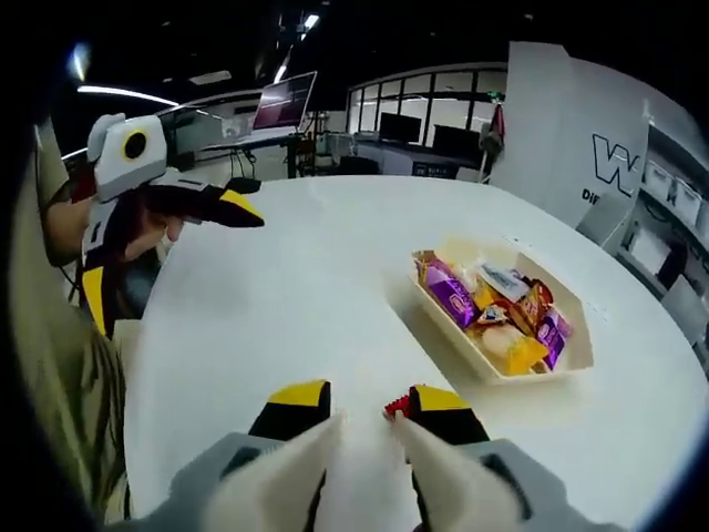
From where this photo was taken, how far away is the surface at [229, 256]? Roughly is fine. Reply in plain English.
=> The distance between the lens and the surface at [229, 256] is 10 inches.
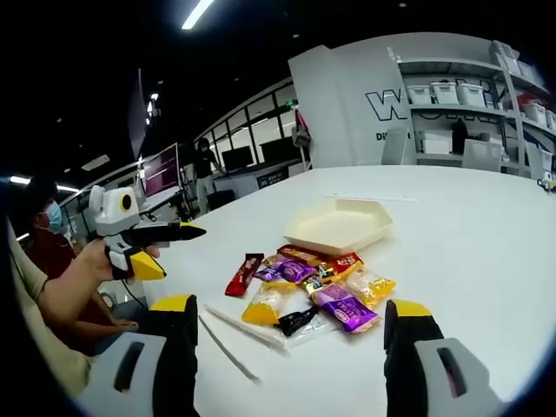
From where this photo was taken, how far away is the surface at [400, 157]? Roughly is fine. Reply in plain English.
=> The distance between the lens and the surface at [400, 157] is 47 inches.
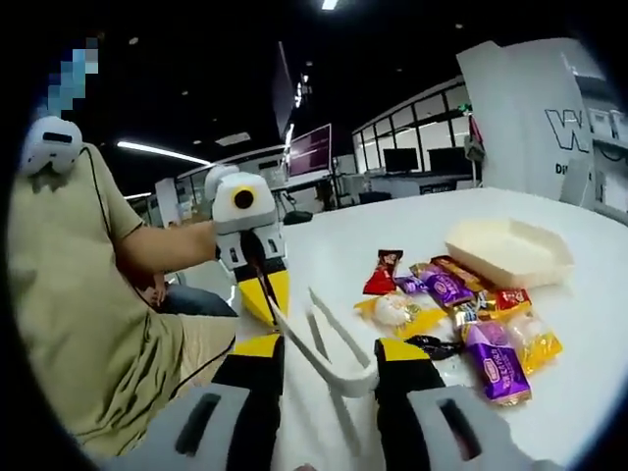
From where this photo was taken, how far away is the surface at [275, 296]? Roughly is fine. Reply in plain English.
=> The distance between the lens and the surface at [275, 296] is 7 inches.
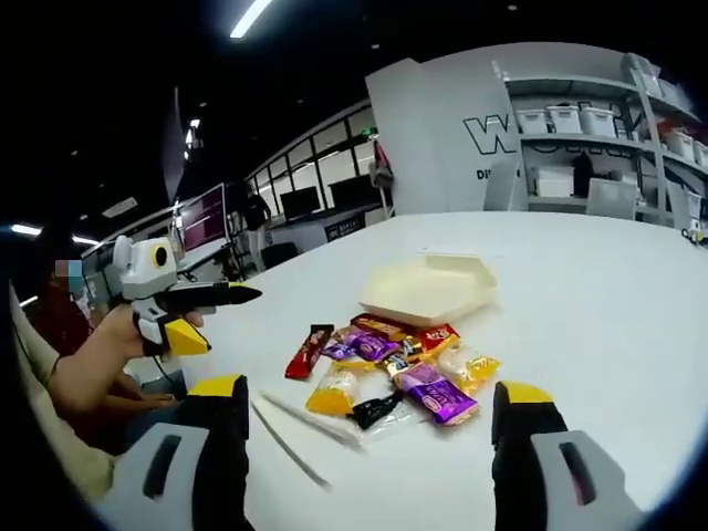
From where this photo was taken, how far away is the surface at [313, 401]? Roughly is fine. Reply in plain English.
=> The distance between the lens and the surface at [313, 401] is 8 inches.
